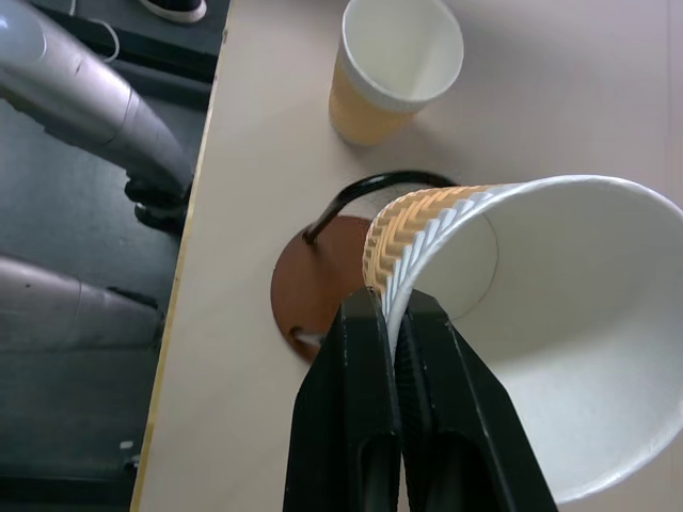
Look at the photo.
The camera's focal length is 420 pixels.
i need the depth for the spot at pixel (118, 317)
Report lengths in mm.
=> Roughly 535mm.
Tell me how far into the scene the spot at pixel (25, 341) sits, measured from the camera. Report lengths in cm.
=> Roughly 42cm.
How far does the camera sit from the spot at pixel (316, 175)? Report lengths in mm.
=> Roughly 303mm.
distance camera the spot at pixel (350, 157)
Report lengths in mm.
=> Roughly 311mm.
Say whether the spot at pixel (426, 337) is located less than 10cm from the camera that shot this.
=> Yes.
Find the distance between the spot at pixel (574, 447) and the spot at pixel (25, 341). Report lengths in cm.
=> Roughly 49cm.
